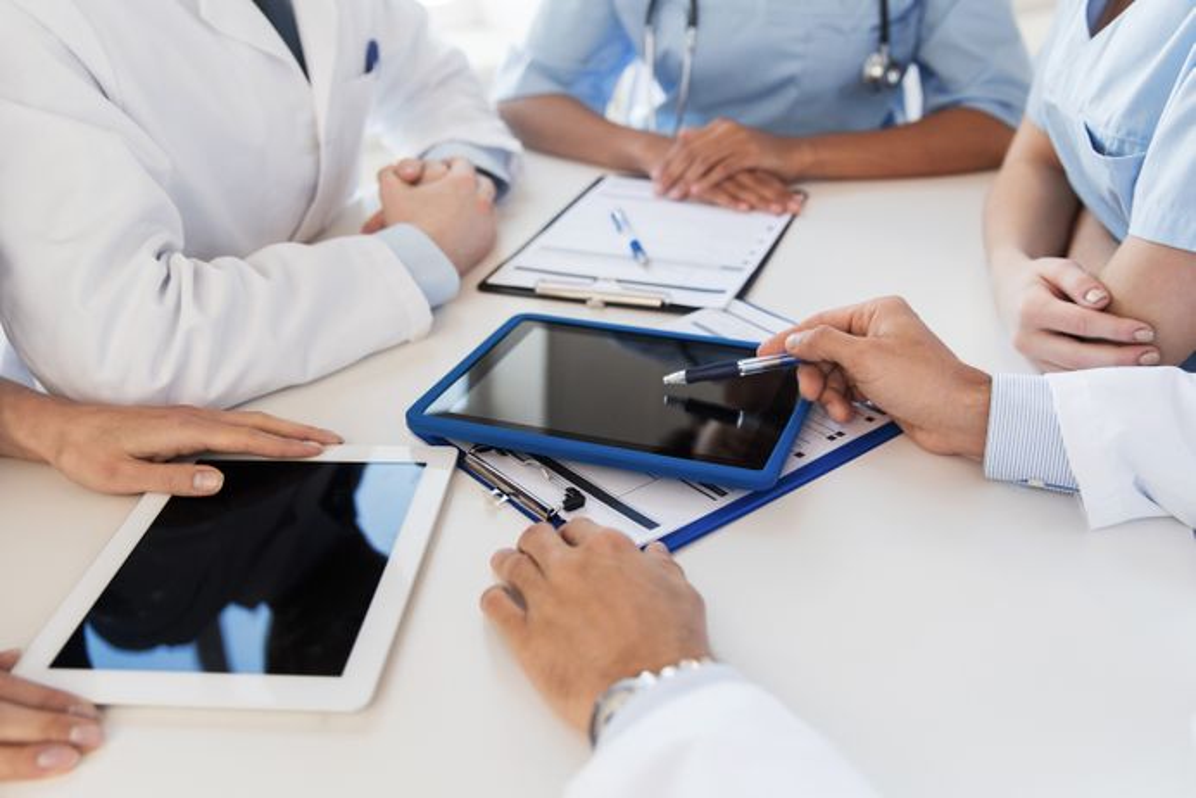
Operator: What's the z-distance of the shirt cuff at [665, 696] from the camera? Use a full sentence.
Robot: Along the camera's viewing axis, the shirt cuff at [665, 696] is 67.6 cm out.
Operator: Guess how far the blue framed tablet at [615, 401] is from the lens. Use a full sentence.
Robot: Along the camera's viewing axis, the blue framed tablet at [615, 401] is 88.7 cm out.
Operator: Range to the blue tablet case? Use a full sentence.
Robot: The picture puts the blue tablet case at a depth of 83.8 cm.
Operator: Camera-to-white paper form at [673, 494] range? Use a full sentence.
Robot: The camera is separated from the white paper form at [673, 494] by 83.4 cm.
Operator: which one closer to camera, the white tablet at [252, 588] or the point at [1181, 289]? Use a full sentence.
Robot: In this photo, of the white tablet at [252, 588] and the point at [1181, 289], the one closer to the camera is the white tablet at [252, 588].
